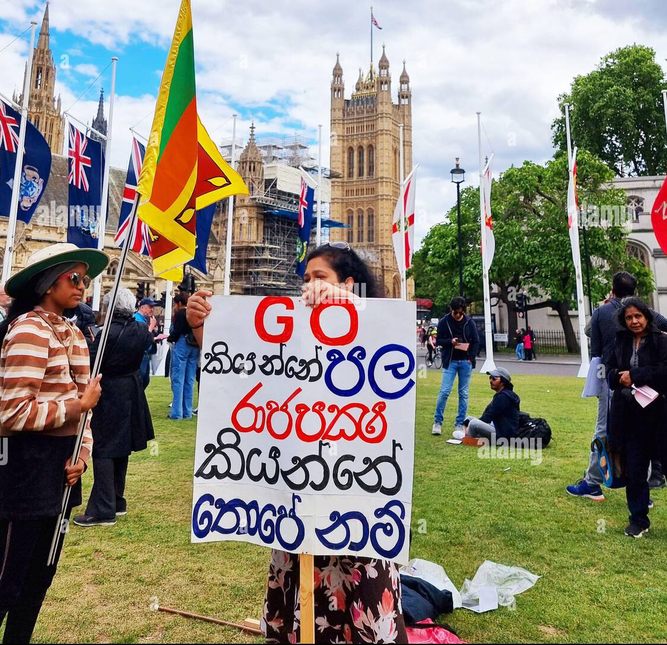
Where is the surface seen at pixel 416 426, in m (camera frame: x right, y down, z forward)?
(1.61, 2.01, 10.02)

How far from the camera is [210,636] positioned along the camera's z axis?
10.1ft

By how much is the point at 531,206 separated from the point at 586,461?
2964cm

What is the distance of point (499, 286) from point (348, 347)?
36976 mm

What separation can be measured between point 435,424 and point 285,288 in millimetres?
44600

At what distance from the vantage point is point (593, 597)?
11.6 ft

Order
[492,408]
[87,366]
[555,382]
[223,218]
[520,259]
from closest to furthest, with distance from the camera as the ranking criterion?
[87,366] < [492,408] < [555,382] < [520,259] < [223,218]

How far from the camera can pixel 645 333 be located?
479 centimetres

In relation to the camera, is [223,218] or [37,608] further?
[223,218]

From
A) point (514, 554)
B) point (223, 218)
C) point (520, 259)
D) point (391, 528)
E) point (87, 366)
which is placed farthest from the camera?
point (223, 218)

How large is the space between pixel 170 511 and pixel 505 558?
3220mm

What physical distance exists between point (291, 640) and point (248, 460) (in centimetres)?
89

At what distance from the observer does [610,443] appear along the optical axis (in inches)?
190

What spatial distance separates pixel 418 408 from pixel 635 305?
7.48 meters

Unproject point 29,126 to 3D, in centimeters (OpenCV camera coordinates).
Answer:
(-805, -519, 1375)

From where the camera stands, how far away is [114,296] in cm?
300

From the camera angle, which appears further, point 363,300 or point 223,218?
point 223,218

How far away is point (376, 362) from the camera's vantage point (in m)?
2.44

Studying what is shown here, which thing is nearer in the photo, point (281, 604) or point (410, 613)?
point (281, 604)

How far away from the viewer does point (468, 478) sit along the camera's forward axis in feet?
21.2

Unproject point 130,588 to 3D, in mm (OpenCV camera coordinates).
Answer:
(-1431, 1877, 3670)

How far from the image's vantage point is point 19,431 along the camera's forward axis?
8.07 ft

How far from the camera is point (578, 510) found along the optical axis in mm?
5367
